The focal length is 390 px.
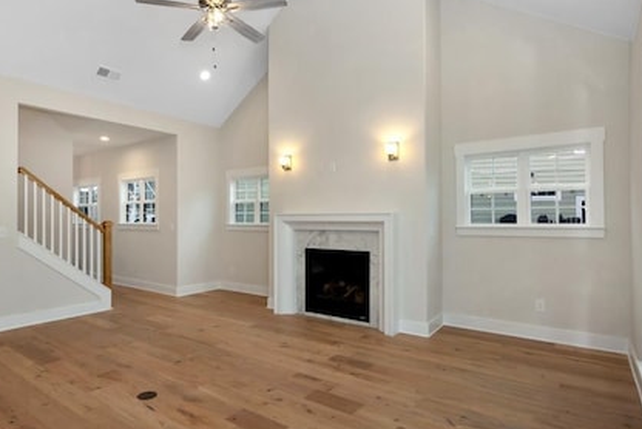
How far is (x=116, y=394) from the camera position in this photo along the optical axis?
2791 millimetres

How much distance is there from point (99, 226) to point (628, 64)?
6.60 m

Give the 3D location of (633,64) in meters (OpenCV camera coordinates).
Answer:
(2.63, -1.28, 3.67)

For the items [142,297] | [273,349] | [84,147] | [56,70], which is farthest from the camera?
[84,147]

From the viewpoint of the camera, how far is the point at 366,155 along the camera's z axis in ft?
15.8

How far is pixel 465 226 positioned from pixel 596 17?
7.50ft

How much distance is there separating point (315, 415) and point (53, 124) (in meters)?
6.48

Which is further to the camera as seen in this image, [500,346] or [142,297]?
[142,297]

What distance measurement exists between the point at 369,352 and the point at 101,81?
15.7 feet

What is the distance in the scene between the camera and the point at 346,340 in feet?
13.9

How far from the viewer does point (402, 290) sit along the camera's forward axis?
4.58 m

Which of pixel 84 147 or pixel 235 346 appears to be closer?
pixel 235 346

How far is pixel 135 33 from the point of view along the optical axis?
4.70 m

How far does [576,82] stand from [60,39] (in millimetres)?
5601

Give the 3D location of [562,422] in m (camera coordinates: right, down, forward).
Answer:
(1.51, 1.32, 2.66)

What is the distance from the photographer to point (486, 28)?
15.3 feet

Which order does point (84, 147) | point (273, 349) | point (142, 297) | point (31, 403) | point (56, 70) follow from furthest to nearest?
point (84, 147) → point (142, 297) → point (56, 70) → point (273, 349) → point (31, 403)

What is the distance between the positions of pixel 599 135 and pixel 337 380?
3.44m

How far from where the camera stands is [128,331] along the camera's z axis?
4.35 metres

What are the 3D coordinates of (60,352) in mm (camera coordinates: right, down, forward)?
(-2556, 1353, 3603)

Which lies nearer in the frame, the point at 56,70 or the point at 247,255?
the point at 56,70

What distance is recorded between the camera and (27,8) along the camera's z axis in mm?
3879

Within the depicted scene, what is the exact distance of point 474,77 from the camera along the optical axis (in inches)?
187
